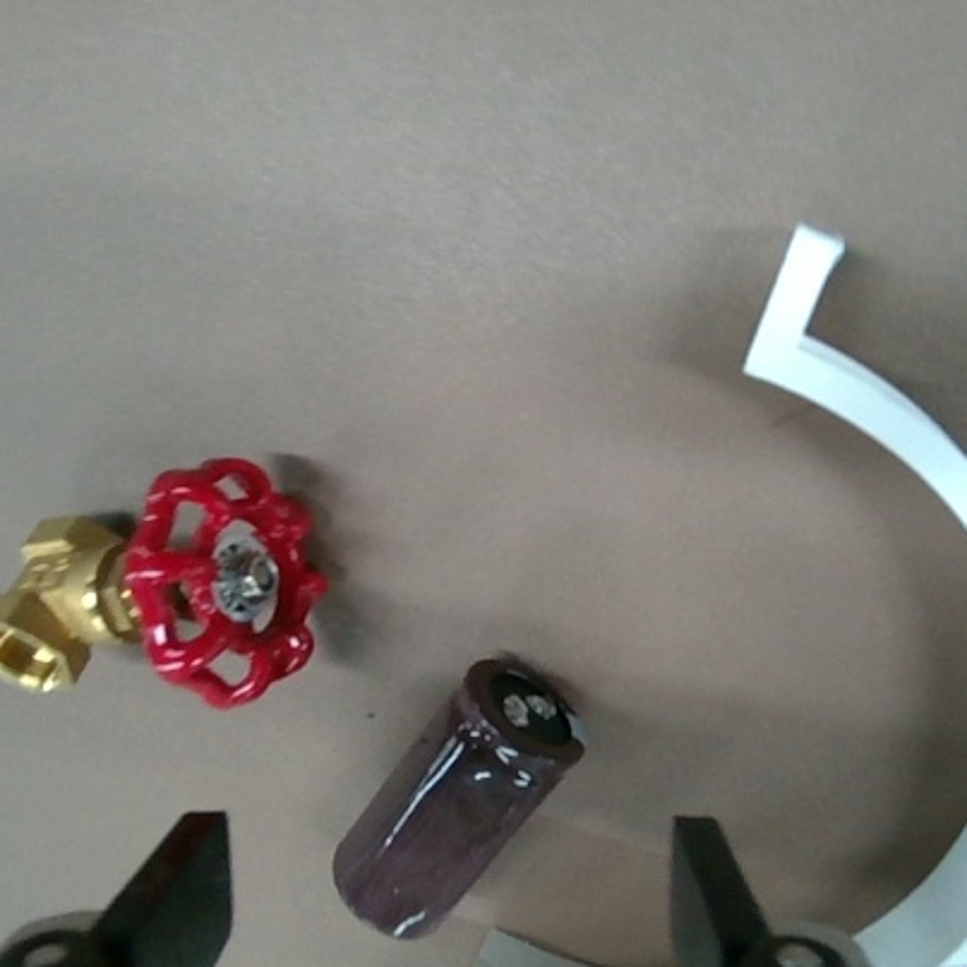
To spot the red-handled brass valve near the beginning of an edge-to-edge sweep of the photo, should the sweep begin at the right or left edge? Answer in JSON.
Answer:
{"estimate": "left"}
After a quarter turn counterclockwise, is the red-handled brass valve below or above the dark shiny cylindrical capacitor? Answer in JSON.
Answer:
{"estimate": "below"}
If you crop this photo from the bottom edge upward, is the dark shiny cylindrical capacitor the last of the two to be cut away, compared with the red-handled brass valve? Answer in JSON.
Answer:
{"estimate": "no"}
